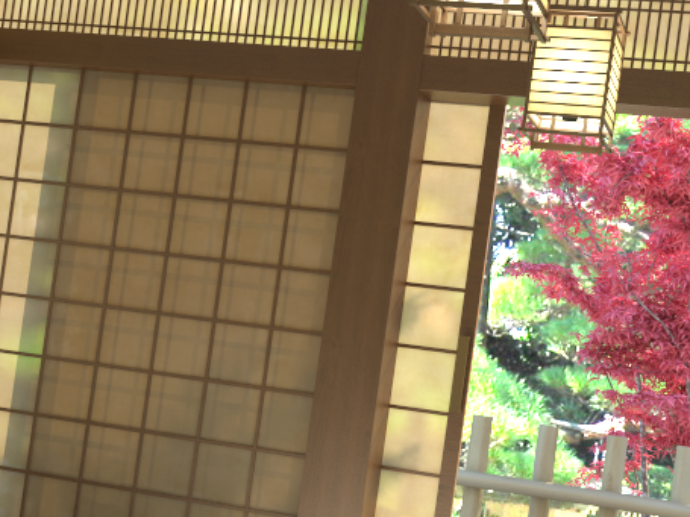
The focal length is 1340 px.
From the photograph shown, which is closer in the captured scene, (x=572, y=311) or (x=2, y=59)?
(x=2, y=59)

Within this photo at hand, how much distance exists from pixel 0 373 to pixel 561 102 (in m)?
3.15

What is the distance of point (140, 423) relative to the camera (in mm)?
5627

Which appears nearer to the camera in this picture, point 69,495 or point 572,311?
point 69,495

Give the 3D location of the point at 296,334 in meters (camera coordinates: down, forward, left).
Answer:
(0.31, 5.46, 0.20)

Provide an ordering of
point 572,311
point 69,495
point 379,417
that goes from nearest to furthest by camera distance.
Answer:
point 379,417 < point 69,495 < point 572,311

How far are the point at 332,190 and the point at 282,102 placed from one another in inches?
17.1

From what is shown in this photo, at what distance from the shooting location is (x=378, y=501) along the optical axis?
539cm

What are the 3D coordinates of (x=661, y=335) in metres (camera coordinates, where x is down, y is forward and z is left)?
(0.46, 7.95, -1.89)

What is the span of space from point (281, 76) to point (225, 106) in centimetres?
31

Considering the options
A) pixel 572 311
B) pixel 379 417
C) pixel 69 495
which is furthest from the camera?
pixel 572 311

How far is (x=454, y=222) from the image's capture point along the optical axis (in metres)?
5.43

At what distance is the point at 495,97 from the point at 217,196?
1226mm

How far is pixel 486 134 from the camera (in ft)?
17.8

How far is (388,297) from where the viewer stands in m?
5.26

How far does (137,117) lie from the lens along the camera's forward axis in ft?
19.0

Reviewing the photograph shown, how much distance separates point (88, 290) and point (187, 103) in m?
0.90

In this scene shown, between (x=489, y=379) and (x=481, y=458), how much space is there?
3.44m

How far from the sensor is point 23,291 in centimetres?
587

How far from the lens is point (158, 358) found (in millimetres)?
5638

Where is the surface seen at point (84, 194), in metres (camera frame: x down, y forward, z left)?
(-0.27, 5.83, 1.12)

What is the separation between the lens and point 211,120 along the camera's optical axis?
18.7ft
